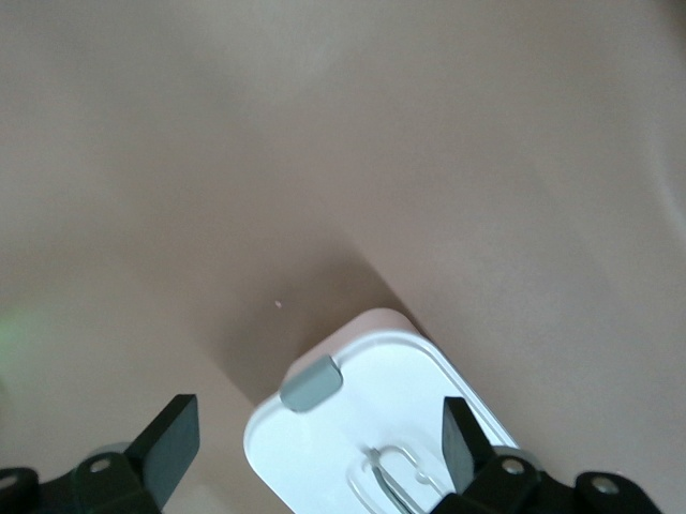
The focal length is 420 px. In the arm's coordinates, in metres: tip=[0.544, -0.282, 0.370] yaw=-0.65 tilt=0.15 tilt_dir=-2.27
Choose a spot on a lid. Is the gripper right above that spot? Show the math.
Lid: at (356, 436)
Where the gripper would land: (339, 242)
Offset right in the picture ≈ 0.016 m
Offset up in the picture ≈ -0.173 m
Picture right, in the arm's axes = (cos(yaw), sin(yaw)) = (cos(-0.65), sin(-0.65)) = (0.796, -0.605)
Picture up, in the arm's axes = (-sin(yaw), cos(yaw)) = (0.605, 0.796)
Move = offset right · picture right + offset up · picture up = 0.016 · (0.796, -0.605) + (-0.173) · (0.605, 0.796) = (-0.092, -0.147) m
Goal = tip + move = (0.544, -0.282) + (-0.092, -0.147) = (0.452, -0.429) m
Length of the move = √((-0.092)² + (-0.147)²) = 0.173 m
Lined up (within 0.02 m)? 0.173 ≥ 0.02, so no
